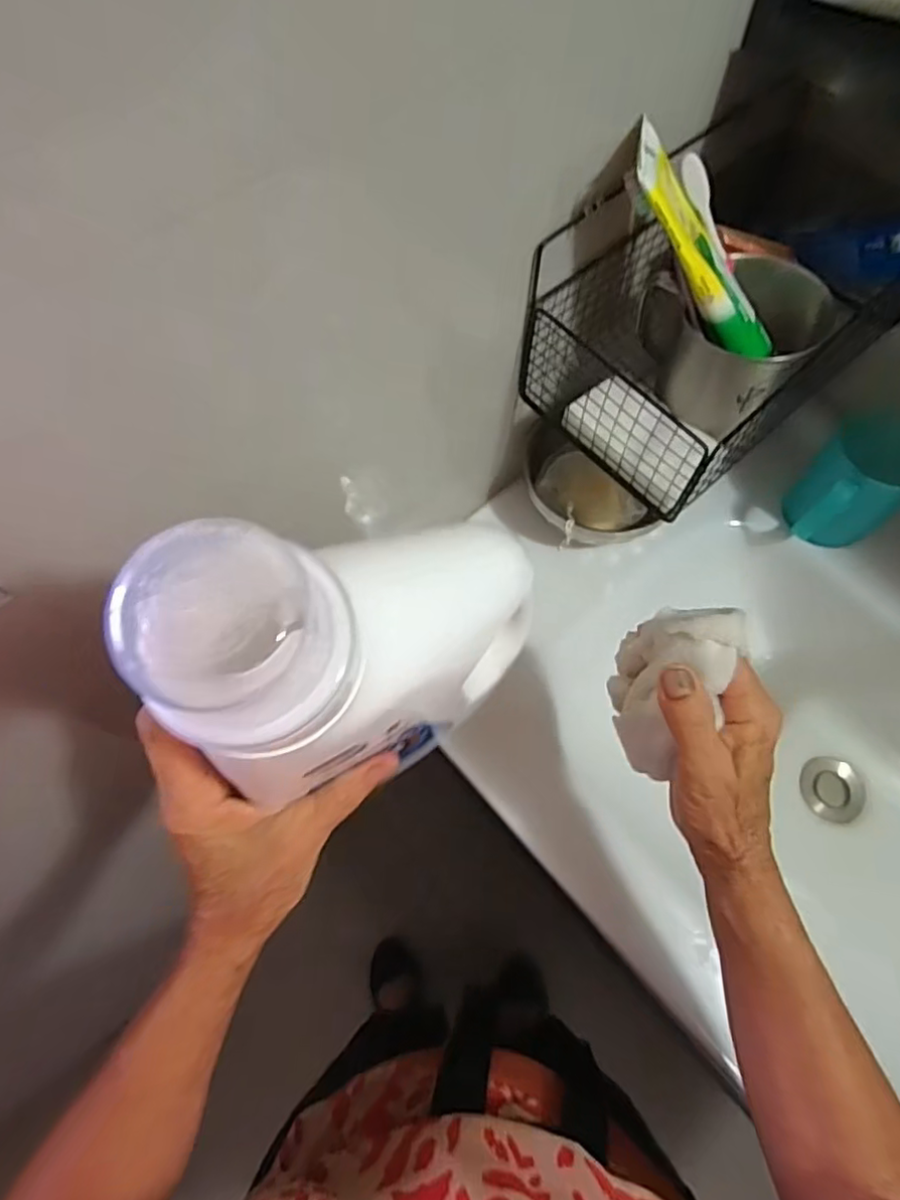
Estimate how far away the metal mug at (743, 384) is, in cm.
42.2
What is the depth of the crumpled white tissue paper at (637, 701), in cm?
32.3
